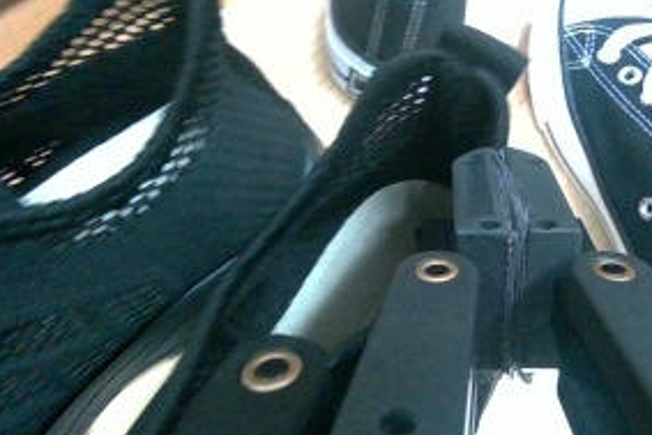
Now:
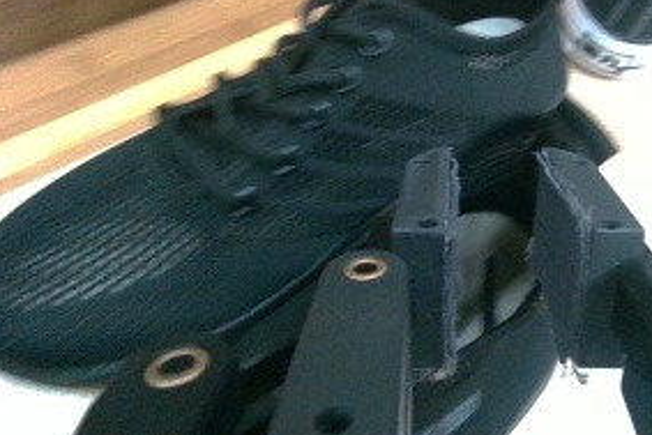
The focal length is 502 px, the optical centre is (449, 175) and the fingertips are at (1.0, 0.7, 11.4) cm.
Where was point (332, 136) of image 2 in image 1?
out of view
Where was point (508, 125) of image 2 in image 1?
[189, 275]
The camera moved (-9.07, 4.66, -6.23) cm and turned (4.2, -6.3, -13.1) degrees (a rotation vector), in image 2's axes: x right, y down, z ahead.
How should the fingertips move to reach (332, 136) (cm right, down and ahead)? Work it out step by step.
In image 1: out of view, so can't triangulate
Estimated depth ≈ 17.5 cm
Right of the camera = (x − centre x) × depth / focal length = (332 − 449) × 17.5 / 502 = -4.1 cm
Down from the camera = (y − centre y) × depth / focal length = (136 − 175) × 17.5 / 502 = -1.4 cm
Offset = (right, down, depth) − fingertips = (-4.1, -1.4, 17.5) − (1.0, 0.7, 11.4) = (-5.1, -2.1, 6.1) cm
Between the fingers? no
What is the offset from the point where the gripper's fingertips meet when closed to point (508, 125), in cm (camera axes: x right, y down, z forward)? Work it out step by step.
In image 1: (189, 275)
Lens distortion: small
Without the rotation = (189, 275) rotated by (-4.2, 6.3, 13.1) degrees = (233, 254)
Disparity in x = 233 − 508 = -275 px
Pixels from centre = 233 − 449 = -216 px
Depth = (focal length × move right − pixels from centre × move ahead) / disparity = (502 × (-9.07) − (-216) × (-6.23)) / (-275) = (-4553.14 − 1345.68) / (-275) = -5898.82 / (-275) = 21.5 cm
Right of the camera = (x − centre x) × depth / focal length = (508 − 449) × 21.5 / 502 = 2.5 cm
Down from the camera = (y − centre y) × depth / focal length = (125 − 175) × 21.5 / 502 = -2.1 cm
Offset = (right, down, depth) − fingertips = (2.5, -2.1, 21.5) − (1.0, 0.7, 11.4) = (1.5, -2.8, 10.1) cm
Between the fingers? no
